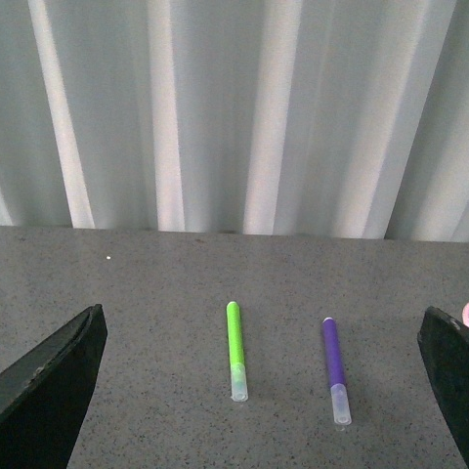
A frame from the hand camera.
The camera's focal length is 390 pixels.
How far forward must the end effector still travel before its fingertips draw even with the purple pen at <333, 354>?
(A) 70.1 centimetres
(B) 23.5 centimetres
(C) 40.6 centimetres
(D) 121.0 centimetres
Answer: B
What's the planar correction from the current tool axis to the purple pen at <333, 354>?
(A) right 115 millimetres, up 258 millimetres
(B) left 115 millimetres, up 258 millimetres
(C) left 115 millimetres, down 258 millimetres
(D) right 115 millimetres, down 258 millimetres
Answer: D
